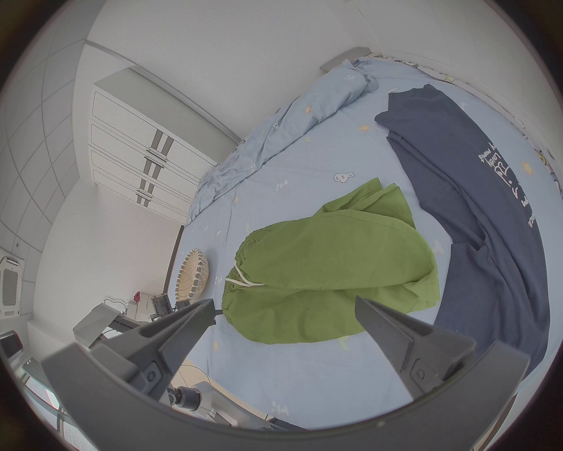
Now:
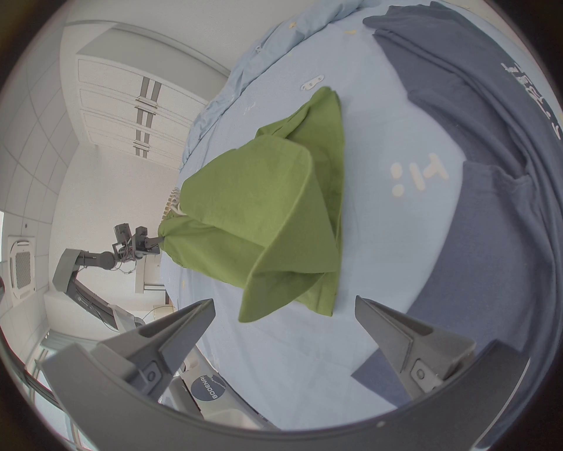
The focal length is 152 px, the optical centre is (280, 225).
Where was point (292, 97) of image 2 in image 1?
[328, 187]
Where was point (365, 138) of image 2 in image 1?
hidden
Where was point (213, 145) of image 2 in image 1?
[238, 212]
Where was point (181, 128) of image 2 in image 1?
[187, 184]
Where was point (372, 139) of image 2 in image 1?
hidden
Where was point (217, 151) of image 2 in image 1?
[249, 220]
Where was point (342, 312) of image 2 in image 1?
hidden
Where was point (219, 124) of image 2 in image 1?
[240, 190]
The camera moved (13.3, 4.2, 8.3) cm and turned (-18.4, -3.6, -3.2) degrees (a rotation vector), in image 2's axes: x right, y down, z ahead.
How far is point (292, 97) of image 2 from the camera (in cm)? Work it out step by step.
Match in image 1: (328, 187)
Lens distortion: too large to triangulate
Depth ≈ 23.8 cm
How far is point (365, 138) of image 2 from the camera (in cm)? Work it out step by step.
Match in image 1: hidden, so can't triangulate
Depth ≈ 13.3 cm
